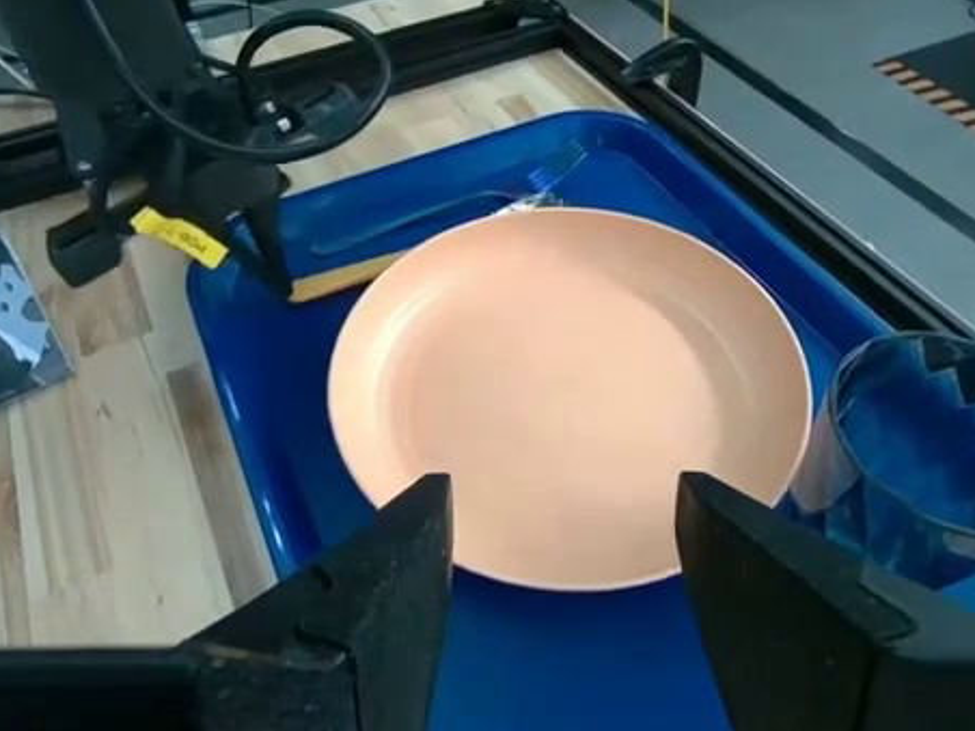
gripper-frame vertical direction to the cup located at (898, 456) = Down
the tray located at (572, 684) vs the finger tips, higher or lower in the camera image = Lower
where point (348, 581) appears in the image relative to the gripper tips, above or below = Below
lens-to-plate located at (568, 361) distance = 0.41 metres
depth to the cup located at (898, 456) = 0.30 metres
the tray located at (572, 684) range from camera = 0.30 metres
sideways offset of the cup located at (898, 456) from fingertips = Right by 0.16 metres
